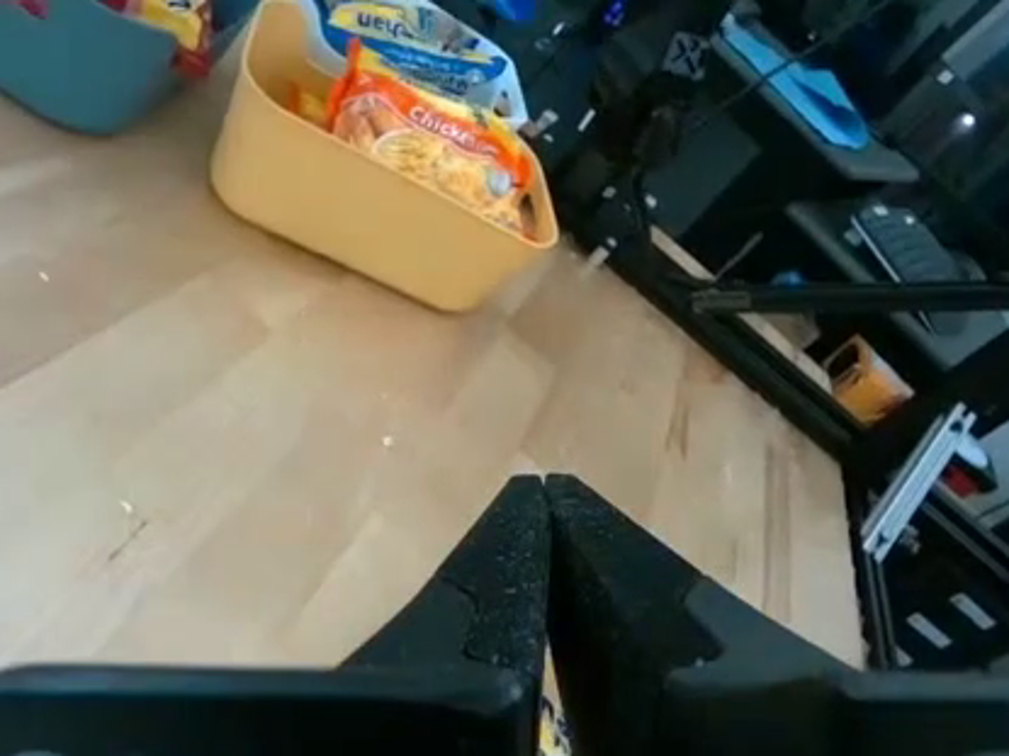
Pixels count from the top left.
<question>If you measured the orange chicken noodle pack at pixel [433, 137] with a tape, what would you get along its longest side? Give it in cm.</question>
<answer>13.4 centimeters</answer>
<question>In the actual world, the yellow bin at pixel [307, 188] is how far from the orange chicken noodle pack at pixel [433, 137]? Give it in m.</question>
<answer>0.083 meters</answer>
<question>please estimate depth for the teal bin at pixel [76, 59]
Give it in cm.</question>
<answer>38.1 centimeters</answer>
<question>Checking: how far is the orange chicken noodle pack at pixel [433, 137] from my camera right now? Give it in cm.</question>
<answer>46.2 centimeters</answer>
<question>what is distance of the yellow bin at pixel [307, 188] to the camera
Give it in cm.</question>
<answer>43.3 centimeters</answer>
